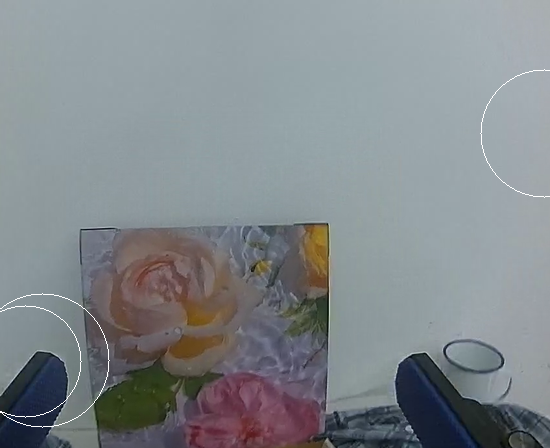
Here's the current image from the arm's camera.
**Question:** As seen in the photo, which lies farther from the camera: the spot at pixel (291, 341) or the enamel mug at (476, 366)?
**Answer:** Probably the enamel mug at (476, 366).

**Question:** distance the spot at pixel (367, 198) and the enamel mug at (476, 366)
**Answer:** Close to 32.9 centimetres.

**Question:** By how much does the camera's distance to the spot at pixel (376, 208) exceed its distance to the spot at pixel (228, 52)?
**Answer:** About 10.6 centimetres.

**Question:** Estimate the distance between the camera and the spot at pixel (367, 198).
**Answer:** Estimated at 53.6 centimetres.

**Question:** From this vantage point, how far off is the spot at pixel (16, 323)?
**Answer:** About 40.7 centimetres.

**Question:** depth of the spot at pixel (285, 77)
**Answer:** About 46.7 centimetres.

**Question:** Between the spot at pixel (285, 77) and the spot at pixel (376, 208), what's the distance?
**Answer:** About 21.6 centimetres.

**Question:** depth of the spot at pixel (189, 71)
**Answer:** Roughly 42.8 centimetres.

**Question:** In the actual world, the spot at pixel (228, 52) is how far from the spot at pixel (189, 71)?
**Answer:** About 5.2 centimetres, straight-line.

